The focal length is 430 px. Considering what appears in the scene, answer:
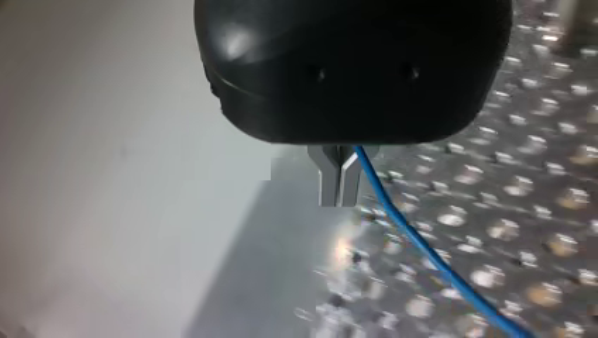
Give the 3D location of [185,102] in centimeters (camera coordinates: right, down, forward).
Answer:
(-7.4, -5.0, 26.8)

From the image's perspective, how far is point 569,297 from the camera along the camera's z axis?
15.7 cm

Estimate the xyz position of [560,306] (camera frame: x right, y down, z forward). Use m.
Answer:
(0.093, 0.045, 0.156)

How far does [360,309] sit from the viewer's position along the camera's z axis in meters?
0.18

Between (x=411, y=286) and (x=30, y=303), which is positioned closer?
(x=411, y=286)

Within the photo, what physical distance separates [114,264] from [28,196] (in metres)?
0.10

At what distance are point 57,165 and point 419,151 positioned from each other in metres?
0.23

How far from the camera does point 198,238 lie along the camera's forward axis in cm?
22.0

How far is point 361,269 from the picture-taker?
18.5cm

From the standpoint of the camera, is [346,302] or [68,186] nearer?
[346,302]

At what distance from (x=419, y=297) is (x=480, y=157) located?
0.07 meters

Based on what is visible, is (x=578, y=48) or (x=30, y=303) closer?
(x=578, y=48)

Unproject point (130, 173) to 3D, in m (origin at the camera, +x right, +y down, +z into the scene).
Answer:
(-0.103, -0.005, 0.256)

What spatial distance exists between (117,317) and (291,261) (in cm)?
9.5

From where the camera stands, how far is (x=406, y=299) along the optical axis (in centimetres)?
17.4

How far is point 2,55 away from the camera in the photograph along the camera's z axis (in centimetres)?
36.2

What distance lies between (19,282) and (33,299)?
0.058ft

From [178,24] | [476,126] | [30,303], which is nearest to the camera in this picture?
[476,126]

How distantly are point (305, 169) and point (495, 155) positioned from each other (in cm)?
8.8

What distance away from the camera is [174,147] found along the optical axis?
0.25m

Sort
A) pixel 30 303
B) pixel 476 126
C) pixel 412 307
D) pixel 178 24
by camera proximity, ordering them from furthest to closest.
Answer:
pixel 178 24 > pixel 30 303 > pixel 476 126 > pixel 412 307

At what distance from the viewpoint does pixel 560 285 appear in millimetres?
159

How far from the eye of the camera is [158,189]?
0.24 m
